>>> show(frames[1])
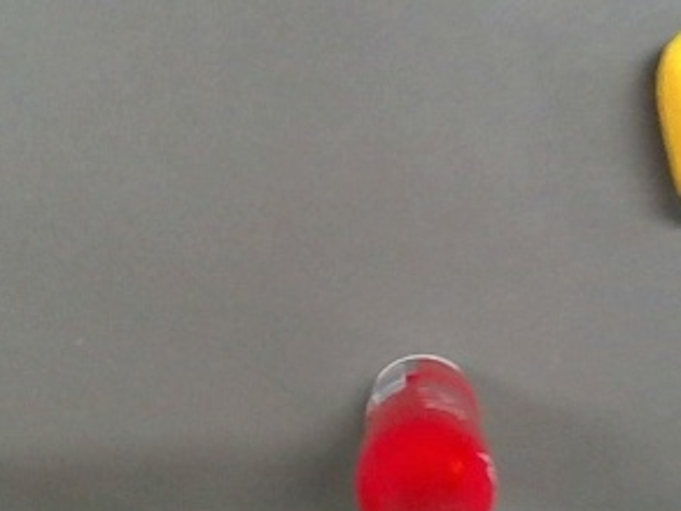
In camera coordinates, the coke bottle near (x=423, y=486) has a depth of 28.8 cm.
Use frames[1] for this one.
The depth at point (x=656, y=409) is 42.9 cm.
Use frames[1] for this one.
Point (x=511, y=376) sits 43.1 cm from the camera.
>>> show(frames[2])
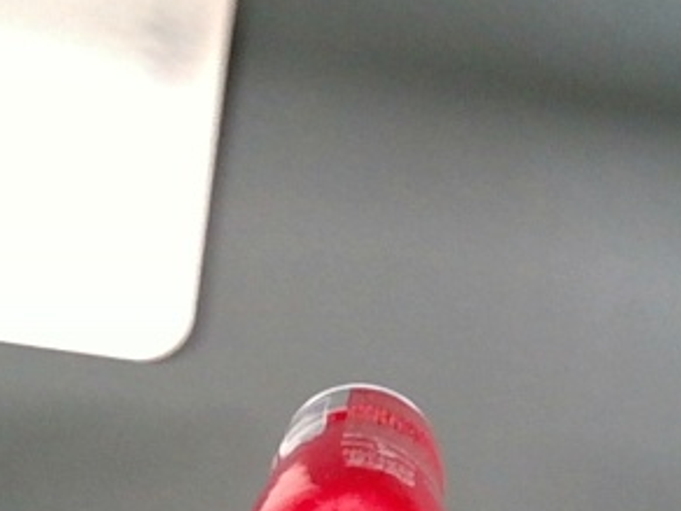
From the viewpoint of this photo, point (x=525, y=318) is 59.2 cm away.
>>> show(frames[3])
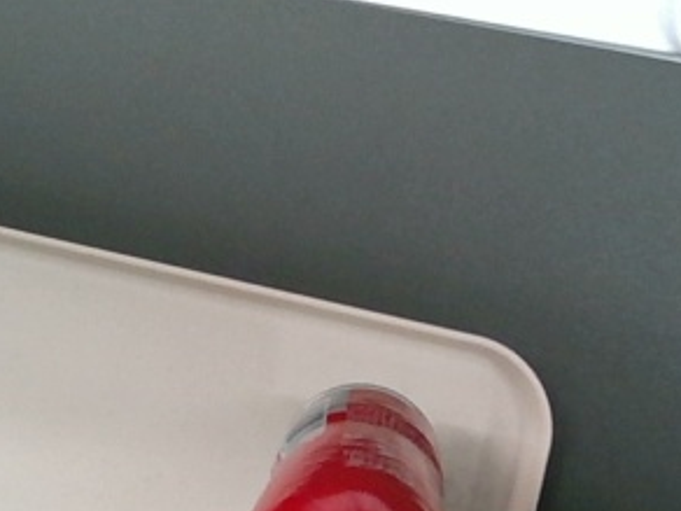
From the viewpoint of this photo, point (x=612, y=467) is 33.1 cm away.
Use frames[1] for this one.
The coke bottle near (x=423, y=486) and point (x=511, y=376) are 15.4 cm apart.
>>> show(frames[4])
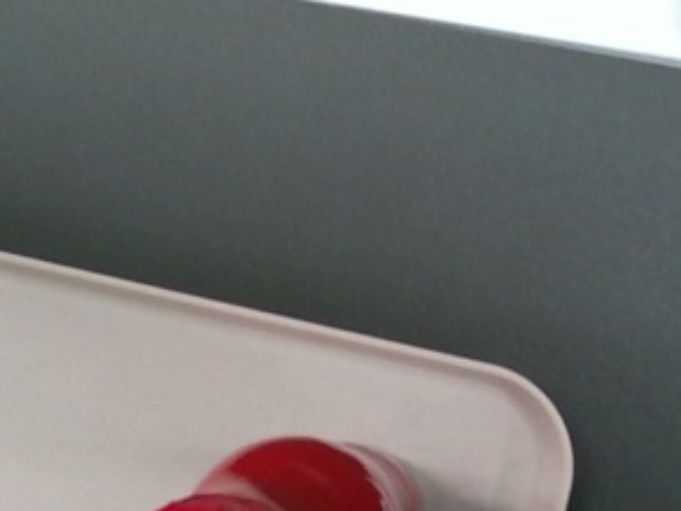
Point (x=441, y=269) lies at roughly 33.2 cm from the camera.
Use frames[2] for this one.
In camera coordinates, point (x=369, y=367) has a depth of 58.8 cm.
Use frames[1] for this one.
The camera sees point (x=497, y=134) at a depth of 42.0 cm.
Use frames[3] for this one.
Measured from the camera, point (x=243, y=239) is 36.6 cm away.
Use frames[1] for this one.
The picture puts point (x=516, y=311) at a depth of 42.7 cm.
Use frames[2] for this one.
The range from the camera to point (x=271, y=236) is 58.4 cm.
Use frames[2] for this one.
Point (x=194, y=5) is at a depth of 57.6 cm.
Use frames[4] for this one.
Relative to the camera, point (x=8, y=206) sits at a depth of 35.8 cm.
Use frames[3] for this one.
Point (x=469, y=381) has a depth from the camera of 34.3 cm.
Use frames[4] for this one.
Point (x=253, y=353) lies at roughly 33.1 cm from the camera.
